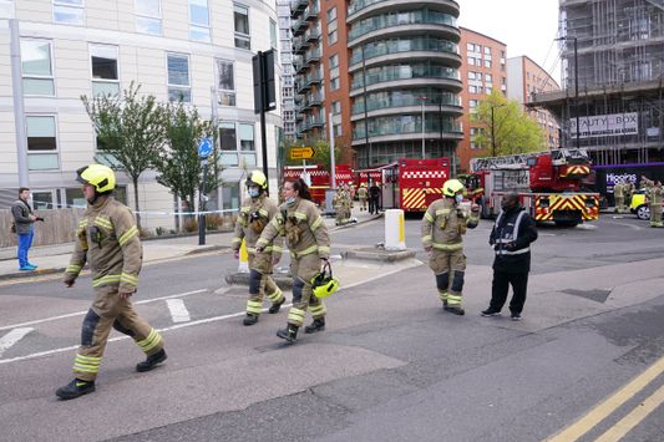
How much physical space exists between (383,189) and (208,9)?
13239 mm

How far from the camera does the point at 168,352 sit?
574 cm

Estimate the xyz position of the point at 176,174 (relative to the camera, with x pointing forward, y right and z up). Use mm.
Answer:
(20507, -5975, 1771)

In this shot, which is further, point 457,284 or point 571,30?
point 571,30

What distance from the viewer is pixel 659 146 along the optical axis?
3770 cm

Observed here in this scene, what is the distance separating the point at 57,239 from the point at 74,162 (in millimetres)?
6304

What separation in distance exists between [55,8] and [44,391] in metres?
21.1

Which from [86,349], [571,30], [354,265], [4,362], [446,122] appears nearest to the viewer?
[86,349]

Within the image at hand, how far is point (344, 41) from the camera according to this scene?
214 ft

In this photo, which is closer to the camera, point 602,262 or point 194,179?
point 602,262

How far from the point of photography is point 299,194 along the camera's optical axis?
21.2 feet

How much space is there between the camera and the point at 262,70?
391 inches

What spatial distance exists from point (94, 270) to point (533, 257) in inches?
415

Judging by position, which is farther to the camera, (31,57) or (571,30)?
(571,30)

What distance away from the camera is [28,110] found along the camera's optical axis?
20539mm

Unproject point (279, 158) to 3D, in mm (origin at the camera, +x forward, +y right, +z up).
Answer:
(30578, -2988, 3557)

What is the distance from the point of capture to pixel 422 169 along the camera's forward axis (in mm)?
26059

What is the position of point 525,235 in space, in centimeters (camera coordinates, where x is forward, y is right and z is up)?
(697, 248, -19)

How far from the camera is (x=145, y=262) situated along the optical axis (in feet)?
43.9

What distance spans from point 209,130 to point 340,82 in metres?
47.9

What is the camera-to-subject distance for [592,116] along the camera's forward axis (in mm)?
40889

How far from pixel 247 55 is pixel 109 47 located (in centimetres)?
701

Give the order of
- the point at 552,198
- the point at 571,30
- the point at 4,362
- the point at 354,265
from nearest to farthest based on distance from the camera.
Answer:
the point at 4,362 < the point at 354,265 < the point at 552,198 < the point at 571,30
